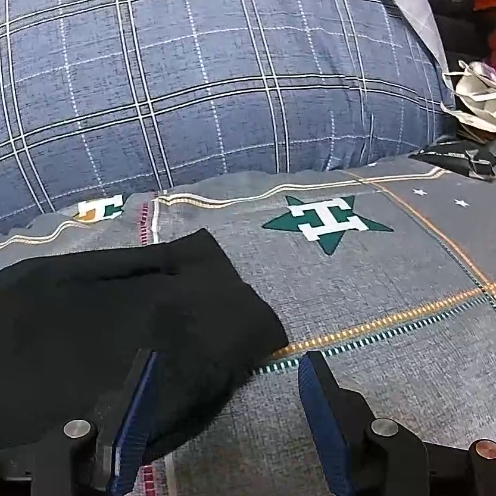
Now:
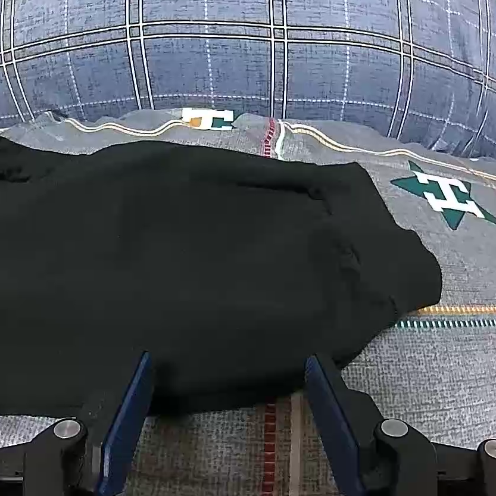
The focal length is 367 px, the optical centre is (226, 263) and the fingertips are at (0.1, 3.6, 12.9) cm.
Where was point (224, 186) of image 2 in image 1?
[92, 284]
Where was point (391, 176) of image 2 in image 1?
[263, 220]
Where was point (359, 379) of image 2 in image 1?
[226, 430]
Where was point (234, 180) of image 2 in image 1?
[99, 277]
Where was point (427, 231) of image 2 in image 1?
[298, 267]
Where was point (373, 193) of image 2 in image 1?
[219, 256]
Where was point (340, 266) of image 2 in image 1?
[189, 336]
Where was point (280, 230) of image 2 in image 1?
[138, 314]
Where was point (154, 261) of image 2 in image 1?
[41, 366]
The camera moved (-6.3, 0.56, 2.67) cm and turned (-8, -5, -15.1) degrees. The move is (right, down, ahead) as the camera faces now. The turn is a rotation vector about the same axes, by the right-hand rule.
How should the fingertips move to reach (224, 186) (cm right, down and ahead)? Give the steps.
In image 1: (92, 284)
Lens distortion: too large to triangulate
Depth by eye ≈ 20.1 cm
Right of the camera = (x - centre x) * depth / focal length = (224 - 226) * 20.1 / 367 = -0.1 cm
Down from the camera = (y - centre y) * depth / focal length = (186 - 263) * 20.1 / 367 = -4.2 cm
From the fingertips = (right, down, depth) - fingertips = (-0.1, -4.2, 20.1) - (0.1, 3.6, 12.9) = (-0.2, -7.8, 7.2) cm
Is that point where the fingertips would close? no
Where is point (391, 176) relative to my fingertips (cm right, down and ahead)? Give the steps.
In image 1: (263, 220)
Lens distortion: too large to triangulate
Depth by eye ≈ 27.5 cm
Right of the camera ≈ 13.6 cm
Down from the camera ≈ -7.2 cm
From the fingertips = (right, down, depth) - fingertips = (13.6, -7.2, 27.5) - (0.1, 3.6, 12.9) = (13.5, -10.8, 14.6) cm
Is that point where the fingertips would close? no
